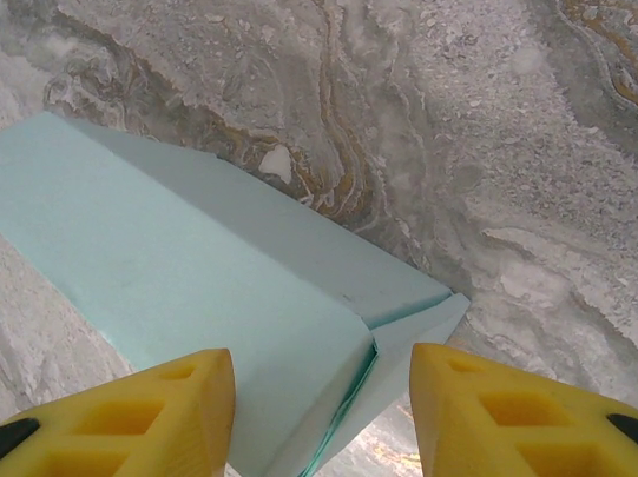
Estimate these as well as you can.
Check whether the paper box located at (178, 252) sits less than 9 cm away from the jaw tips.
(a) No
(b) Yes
b

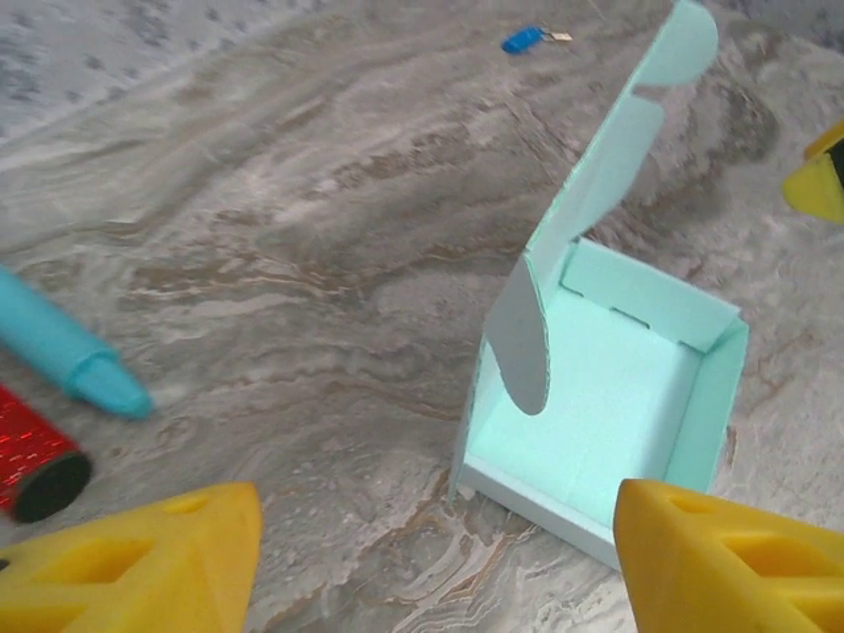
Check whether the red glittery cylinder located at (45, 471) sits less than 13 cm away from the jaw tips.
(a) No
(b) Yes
a

